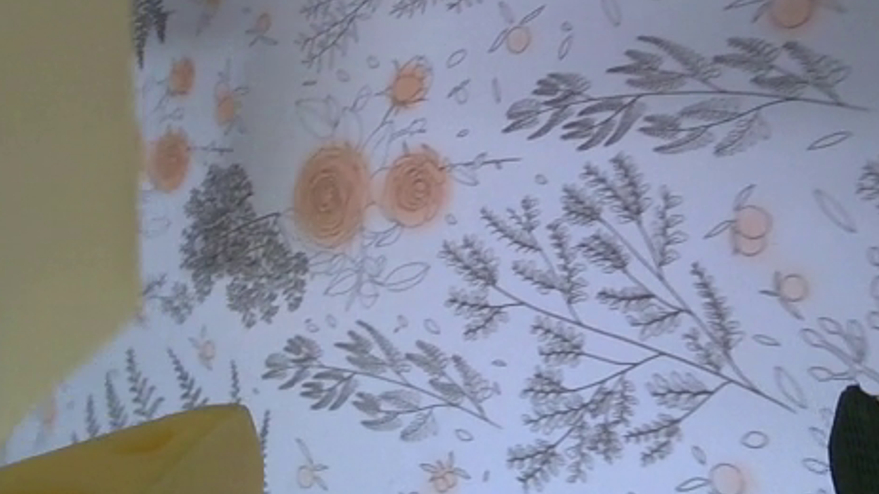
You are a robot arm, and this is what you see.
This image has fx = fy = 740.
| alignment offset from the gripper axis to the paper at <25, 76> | Left by 14.9cm / up by 0.2cm. |
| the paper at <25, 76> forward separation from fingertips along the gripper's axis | 13.1cm. |
